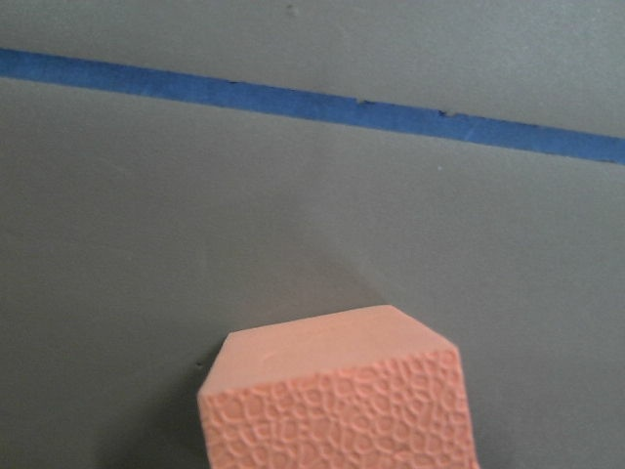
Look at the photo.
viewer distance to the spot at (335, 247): 0.164 meters
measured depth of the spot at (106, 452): 0.159 meters
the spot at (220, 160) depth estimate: 0.161 meters
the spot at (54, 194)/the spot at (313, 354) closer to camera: the spot at (313, 354)
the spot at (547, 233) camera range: 0.170 meters
